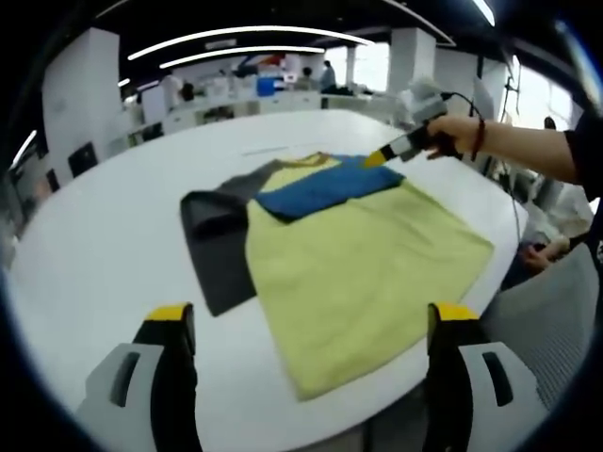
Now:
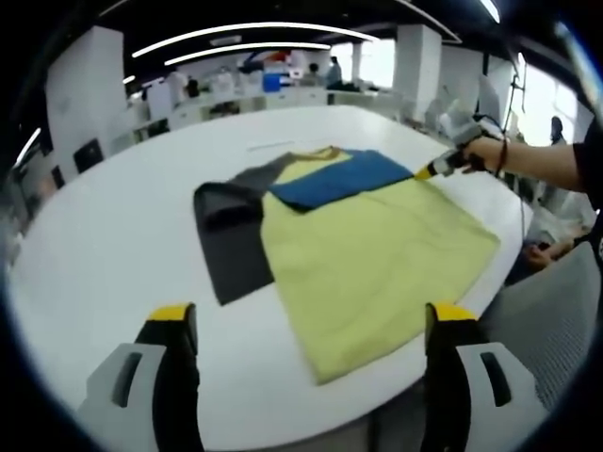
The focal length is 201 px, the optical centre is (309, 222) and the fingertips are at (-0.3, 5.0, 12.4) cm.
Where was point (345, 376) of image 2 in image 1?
[329, 392]
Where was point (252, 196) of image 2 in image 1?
[238, 205]
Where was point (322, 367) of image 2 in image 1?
[306, 384]
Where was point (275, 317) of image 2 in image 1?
[258, 333]
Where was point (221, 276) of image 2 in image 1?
[210, 287]
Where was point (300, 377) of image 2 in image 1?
[284, 393]
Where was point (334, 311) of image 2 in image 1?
[318, 326]
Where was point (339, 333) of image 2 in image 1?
[323, 349]
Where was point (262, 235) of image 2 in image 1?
[246, 247]
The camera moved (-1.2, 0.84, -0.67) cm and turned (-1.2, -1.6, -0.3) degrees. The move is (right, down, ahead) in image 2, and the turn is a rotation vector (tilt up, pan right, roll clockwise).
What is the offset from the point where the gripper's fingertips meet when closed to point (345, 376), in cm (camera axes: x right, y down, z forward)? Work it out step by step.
In image 1: (329, 392)
Lens distortion: too large to triangulate
Estimated depth ~ 13.4 cm
Right of the camera ~ 3.1 cm
Down from the camera ~ 13.3 cm
From the fingertips = (right, down, depth) - fingertips = (3.1, 13.3, 13.4) - (-0.3, 5.0, 12.4) = (3.4, 8.3, 1.0) cm
Is that point where the fingertips would close? no
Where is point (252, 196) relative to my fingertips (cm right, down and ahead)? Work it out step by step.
In image 1: (238, 205)
Lens distortion: small
Without the rotation = (238, 205) rotated by (1.2, 1.6, 0.3) degrees = (244, 201)
Parallax in x = 244 - 252 = -8 px, too small to triangulate
Estimated depth ~ 31.9 cm
Right of the camera ~ -9.4 cm
Down from the camera ~ -4.3 cm
From the fingertips = (right, down, depth) - fingertips = (-9.4, -4.3, 31.9) - (-0.3, 5.0, 12.4) = (-9.1, -9.3, 19.5) cm
Is that point where the fingertips would close? no
